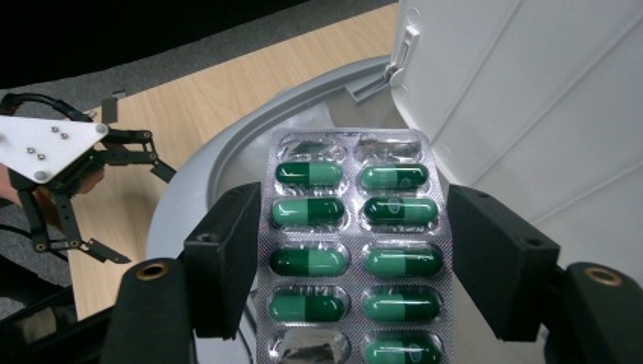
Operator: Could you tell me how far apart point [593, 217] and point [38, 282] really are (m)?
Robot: 0.767 m
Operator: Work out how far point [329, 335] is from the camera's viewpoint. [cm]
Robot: 7.8 cm
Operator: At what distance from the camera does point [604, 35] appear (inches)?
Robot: 3.9 in
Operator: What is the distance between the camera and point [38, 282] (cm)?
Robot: 57.4 cm
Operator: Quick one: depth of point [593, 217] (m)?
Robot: 0.126 m
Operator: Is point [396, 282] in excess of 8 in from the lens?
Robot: no
